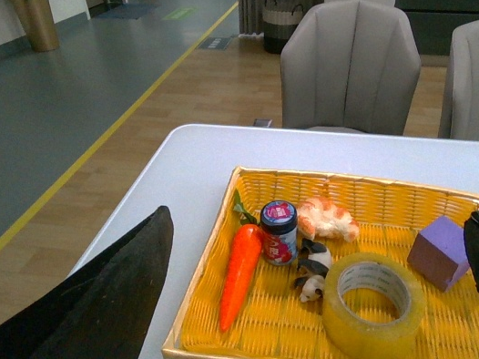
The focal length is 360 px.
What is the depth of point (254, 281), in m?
0.467
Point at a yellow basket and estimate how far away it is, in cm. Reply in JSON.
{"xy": [275, 326], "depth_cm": 41.5}
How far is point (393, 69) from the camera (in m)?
1.010
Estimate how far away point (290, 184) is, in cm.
55.8
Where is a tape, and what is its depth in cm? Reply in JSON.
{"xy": [361, 338], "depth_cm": 36.3}
